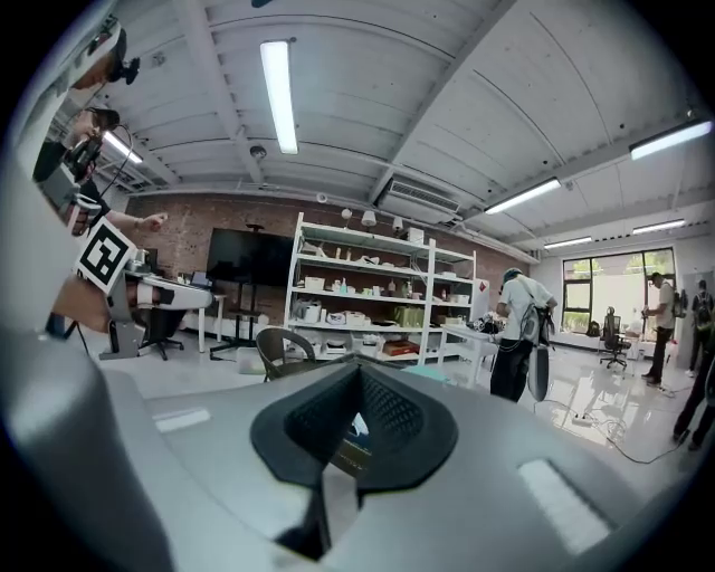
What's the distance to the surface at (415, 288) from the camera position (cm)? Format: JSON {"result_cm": 300.4}
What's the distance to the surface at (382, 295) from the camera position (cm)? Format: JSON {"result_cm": 239.1}
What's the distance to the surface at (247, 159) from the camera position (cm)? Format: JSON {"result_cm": 180.2}
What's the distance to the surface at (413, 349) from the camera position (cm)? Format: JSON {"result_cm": 247.0}
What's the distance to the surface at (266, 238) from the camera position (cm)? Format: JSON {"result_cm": 203.1}
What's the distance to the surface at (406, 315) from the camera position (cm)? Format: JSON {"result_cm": 232.5}
